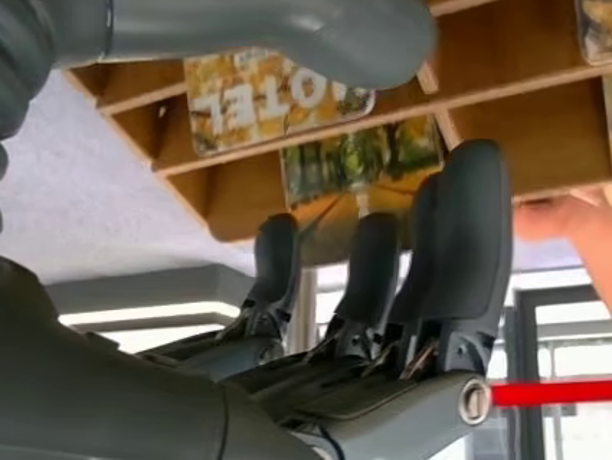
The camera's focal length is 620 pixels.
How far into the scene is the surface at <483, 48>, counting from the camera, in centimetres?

~15.5 cm

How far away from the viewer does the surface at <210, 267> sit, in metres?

~3.124 m

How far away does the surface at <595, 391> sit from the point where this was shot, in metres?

~1.051 m

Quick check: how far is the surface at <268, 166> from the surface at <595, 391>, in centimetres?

~104.1 cm

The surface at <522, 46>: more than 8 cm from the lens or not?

yes

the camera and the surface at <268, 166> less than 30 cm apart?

yes

